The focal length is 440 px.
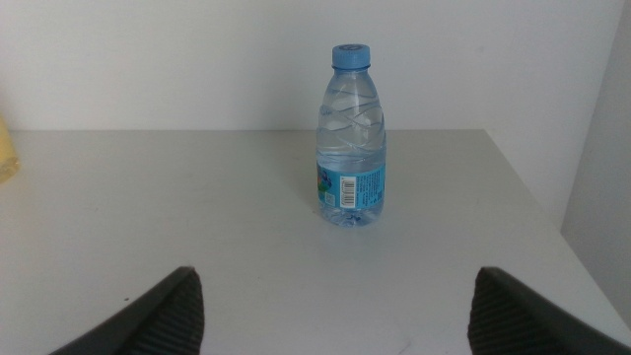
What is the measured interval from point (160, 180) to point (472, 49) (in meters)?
0.41

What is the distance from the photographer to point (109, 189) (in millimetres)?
504

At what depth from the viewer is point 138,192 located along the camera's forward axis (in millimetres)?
495

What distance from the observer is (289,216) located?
44.4 centimetres

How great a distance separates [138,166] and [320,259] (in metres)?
0.29

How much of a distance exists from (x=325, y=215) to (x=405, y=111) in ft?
0.84

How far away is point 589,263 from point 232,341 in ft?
1.74

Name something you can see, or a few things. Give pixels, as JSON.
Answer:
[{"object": "water bottle", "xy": [352, 139]}]

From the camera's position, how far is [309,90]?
60.5cm

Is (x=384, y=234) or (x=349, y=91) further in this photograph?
(x=384, y=234)

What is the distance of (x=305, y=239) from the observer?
0.41 m

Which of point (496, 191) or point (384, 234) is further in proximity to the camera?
point (496, 191)

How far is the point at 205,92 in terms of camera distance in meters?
0.62

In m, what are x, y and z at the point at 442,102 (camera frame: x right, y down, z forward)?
(0.179, -0.104, 0.599)

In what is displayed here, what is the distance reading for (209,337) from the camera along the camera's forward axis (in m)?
0.31

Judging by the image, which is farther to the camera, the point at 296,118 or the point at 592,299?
the point at 296,118

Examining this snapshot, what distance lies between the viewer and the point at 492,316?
0.346ft

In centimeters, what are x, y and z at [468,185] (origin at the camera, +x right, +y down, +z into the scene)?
(17.5, 0.7, 48.8)
